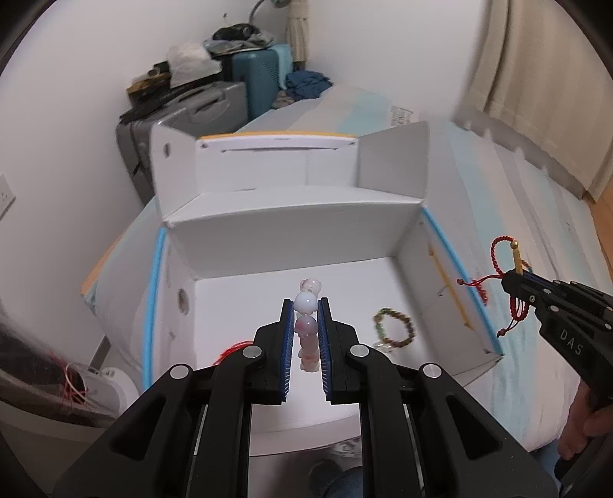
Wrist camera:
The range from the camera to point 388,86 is 93 cm.
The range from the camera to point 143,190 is 64 cm.
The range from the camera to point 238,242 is 28 cm.
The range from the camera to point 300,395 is 24 cm.
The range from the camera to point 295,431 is 21 cm.
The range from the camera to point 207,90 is 61 cm.
